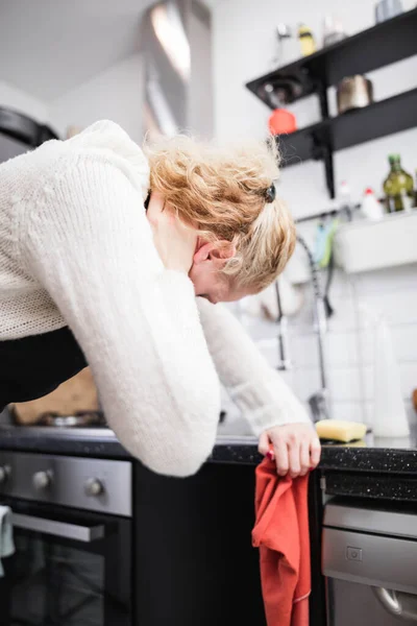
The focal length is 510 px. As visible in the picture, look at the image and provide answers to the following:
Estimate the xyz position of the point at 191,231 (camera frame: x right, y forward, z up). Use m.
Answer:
(-0.02, 0.71, 0.11)

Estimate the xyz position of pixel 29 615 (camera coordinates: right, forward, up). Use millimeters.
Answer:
(-430, 1229, -726)

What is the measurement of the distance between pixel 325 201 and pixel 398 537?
1.19 meters

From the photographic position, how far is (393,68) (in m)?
1.67

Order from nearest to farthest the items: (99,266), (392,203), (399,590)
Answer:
(99,266)
(399,590)
(392,203)

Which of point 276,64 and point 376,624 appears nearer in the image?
point 376,624

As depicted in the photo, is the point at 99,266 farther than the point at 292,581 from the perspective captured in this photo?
No

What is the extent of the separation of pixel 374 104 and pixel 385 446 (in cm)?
107

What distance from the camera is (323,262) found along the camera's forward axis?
62.7 inches

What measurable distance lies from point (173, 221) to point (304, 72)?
127 cm

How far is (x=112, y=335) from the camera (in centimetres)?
54

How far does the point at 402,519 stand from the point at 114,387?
50 cm

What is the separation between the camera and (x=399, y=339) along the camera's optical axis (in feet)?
4.96

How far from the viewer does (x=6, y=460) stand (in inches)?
52.0

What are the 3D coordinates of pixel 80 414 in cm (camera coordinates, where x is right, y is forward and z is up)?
(-42, 170, -34)

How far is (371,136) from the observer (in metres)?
1.64

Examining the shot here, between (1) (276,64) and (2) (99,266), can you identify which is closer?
(2) (99,266)

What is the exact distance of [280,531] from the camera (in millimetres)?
789

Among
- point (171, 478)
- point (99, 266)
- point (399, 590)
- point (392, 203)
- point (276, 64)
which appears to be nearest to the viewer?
point (99, 266)

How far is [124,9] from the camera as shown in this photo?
7.29 feet

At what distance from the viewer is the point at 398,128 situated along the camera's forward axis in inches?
63.0

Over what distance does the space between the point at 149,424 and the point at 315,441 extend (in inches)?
15.5

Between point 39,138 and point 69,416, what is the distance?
1183 millimetres
